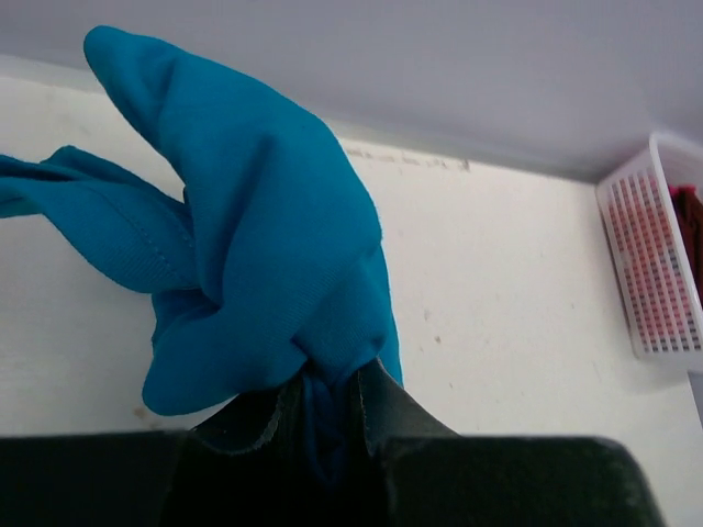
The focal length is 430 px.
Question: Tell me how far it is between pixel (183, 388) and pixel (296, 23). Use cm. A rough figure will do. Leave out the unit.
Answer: 31

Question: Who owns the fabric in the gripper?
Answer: Can't tell from the photo.

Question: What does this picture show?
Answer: A black gripper holds a bunched-up piece of teal-blue fabric above a white surface, with a white plastic basket off to the right.

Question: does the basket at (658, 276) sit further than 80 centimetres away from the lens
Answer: No

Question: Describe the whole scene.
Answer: A dark gripper at the bottom of the view is pinching a crumpled teal-blue cloth over a white surface with a few scuffs and marks. At the right edge is a white plastic basket with slotted sides and some reddish, dark material inside. A plain pale greyish wall runs along the back.

